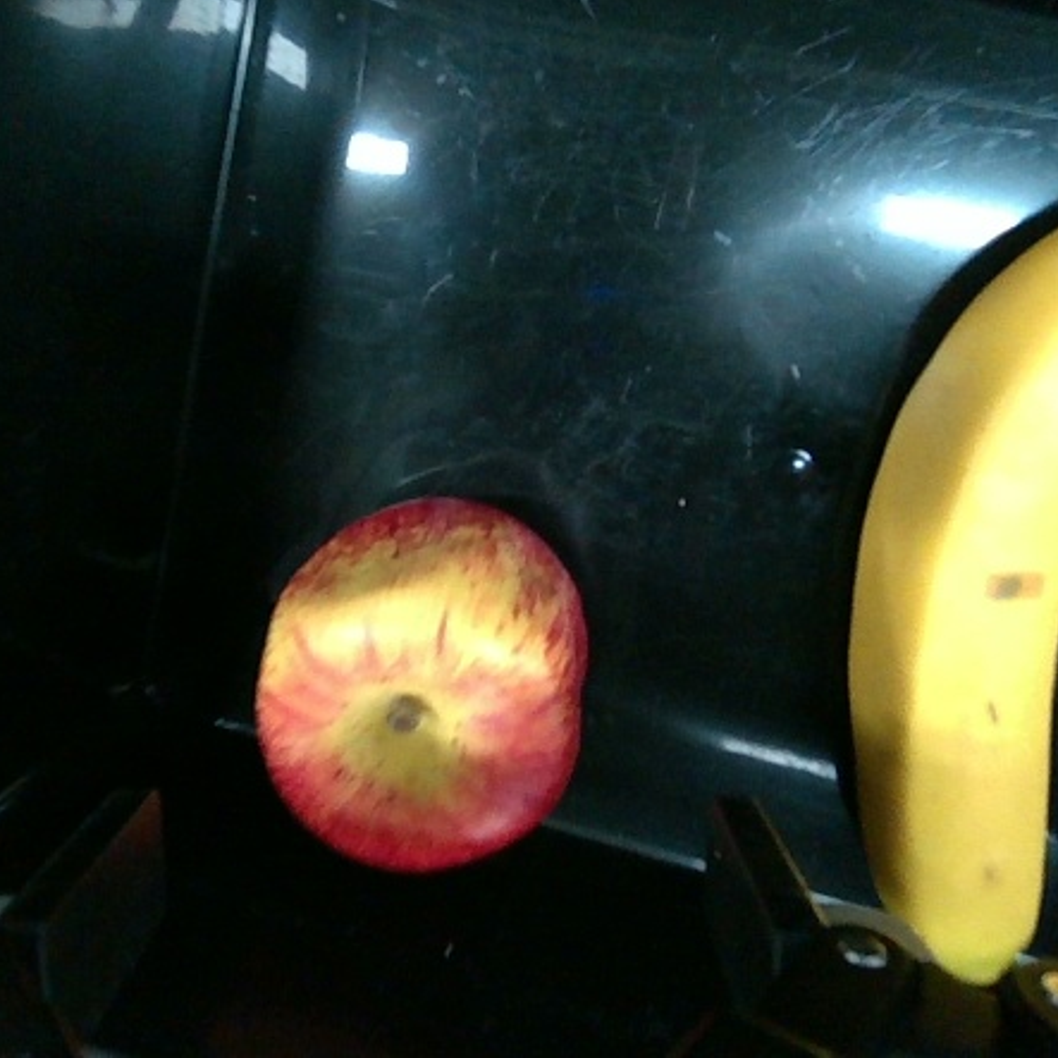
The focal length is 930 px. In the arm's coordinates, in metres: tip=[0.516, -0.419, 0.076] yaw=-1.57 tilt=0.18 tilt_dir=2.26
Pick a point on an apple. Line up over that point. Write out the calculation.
Apple: pixel (421, 681)
Going straight down, the gripper lands at: (445, 814)
Gap right in the image ≈ -0.004 m
Gap up in the image ≈ 0.027 m
Image right, in the arm's axes = (cos(yaw), sin(yaw)) = (cos(-1.57), sin(-1.57)) = (0.001, -1.000)
Image up, in the arm's axes = (-sin(yaw), cos(yaw)) = (1.000, 0.001)
Move = gap right × image right + gap up × image up = -0.004 × (0.001, -1.000) + 0.027 × (1.000, 0.001) = (0.027, 0.004) m
New position = tip + move = (0.516, -0.419) + (0.027, 0.004) = (0.543, -0.415) m
Length of the move = √(0.027² + 0.004²) = 0.027 m
Lined up before the move (within 0.02 m)? 0.027 ≥ 0.02, so no
